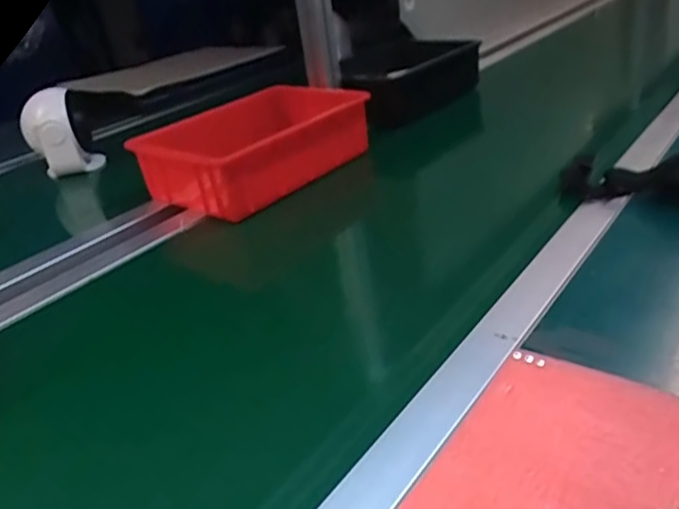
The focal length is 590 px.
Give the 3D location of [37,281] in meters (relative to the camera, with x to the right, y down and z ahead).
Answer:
(-0.338, 0.030, 0.668)

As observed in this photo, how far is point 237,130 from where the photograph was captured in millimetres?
1036

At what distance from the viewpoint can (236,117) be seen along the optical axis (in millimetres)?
1023

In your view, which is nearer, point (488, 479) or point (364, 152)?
point (488, 479)

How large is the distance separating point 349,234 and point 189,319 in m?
0.315

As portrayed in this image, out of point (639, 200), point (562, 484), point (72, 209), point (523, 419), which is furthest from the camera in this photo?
point (72, 209)

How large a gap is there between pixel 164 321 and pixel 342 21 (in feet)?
3.886

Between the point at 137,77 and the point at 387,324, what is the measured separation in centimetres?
109.0

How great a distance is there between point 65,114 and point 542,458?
0.915m

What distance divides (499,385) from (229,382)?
47.0 cm

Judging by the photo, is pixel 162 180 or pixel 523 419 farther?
pixel 162 180

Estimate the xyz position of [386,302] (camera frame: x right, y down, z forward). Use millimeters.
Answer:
(85, 86, 1051)

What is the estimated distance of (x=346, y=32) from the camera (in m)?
1.648

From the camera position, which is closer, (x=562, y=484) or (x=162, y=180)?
(x=562, y=484)

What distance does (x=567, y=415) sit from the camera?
0.360 metres

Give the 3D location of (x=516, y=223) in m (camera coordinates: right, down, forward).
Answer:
(0.234, -0.041, 0.772)

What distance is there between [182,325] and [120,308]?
8.0 cm

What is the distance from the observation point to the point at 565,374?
1.279 ft

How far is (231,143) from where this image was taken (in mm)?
1054

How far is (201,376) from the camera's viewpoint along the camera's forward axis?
77.2 centimetres

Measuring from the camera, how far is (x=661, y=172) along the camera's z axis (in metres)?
0.551

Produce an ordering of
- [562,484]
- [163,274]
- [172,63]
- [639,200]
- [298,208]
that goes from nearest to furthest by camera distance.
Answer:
[562,484], [639,200], [163,274], [298,208], [172,63]

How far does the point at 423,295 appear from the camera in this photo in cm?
100.3
